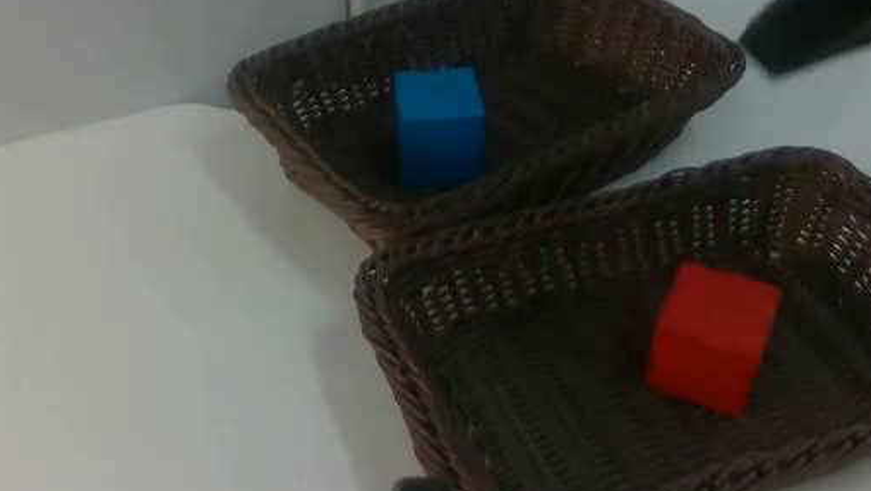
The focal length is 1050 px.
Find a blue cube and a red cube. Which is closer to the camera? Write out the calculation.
Blue cube: pixel (439, 126), depth ≈ 61.7 cm
Red cube: pixel (714, 337), depth ≈ 50.0 cm
Depths: 50.0 < 61.7
Closer: red cube
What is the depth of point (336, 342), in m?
0.581
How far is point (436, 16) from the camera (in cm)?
71.0
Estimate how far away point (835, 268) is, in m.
0.591
